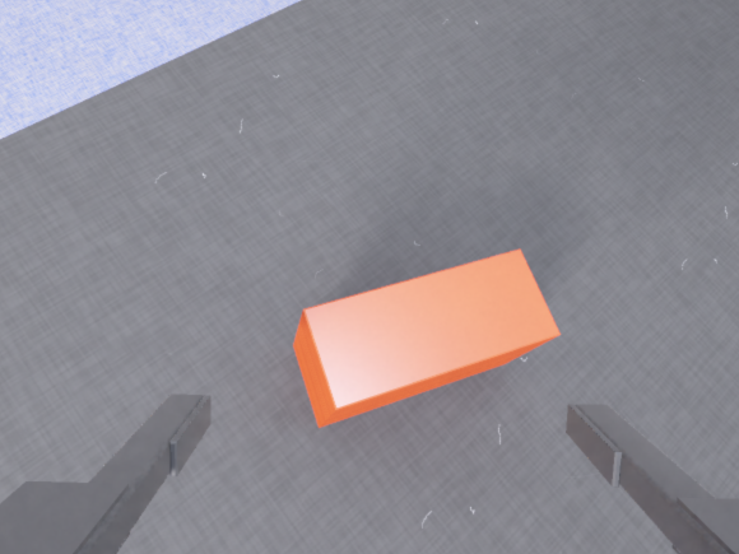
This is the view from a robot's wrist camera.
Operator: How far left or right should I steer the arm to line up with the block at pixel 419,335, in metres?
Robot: right by 0.014 metres
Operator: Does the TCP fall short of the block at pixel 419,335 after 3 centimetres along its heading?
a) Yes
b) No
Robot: a
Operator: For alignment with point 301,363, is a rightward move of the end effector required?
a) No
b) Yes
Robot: a
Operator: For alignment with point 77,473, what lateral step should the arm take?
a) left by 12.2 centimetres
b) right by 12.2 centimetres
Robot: a
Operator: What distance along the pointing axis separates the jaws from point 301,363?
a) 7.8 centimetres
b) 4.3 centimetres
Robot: a
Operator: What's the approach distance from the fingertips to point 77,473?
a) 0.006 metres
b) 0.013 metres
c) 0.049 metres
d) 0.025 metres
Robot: c
